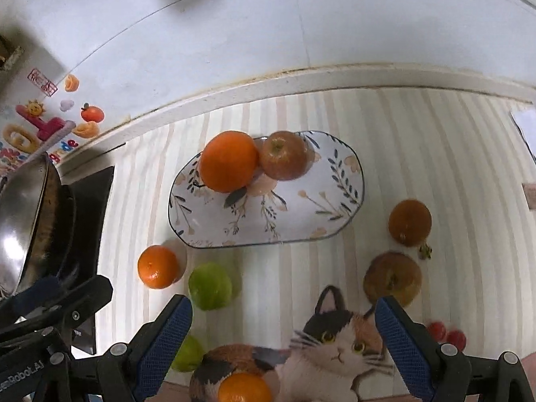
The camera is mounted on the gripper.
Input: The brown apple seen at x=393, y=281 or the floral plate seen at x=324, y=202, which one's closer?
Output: brown apple
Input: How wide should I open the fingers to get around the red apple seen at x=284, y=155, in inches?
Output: 2
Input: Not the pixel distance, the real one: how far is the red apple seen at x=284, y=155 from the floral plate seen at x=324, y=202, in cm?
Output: 8
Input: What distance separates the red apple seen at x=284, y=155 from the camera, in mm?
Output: 280
